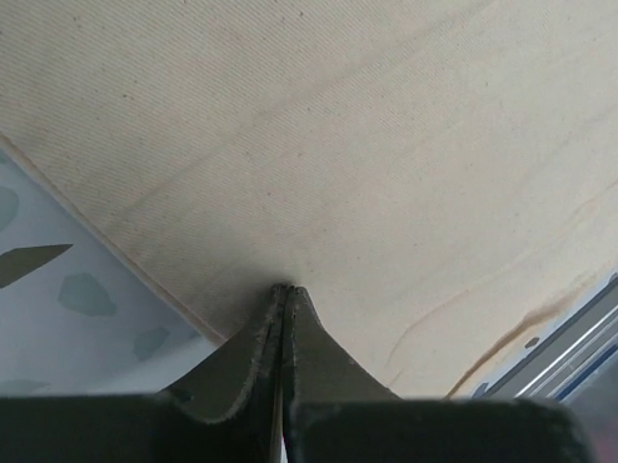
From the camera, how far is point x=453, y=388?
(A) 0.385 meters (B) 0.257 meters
B
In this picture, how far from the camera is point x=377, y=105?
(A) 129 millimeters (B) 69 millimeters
A
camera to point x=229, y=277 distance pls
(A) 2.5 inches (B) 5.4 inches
B
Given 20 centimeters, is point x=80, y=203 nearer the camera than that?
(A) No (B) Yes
B
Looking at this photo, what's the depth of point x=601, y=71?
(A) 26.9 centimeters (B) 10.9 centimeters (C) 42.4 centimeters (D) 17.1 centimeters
D
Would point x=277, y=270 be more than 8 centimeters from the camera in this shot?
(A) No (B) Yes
B
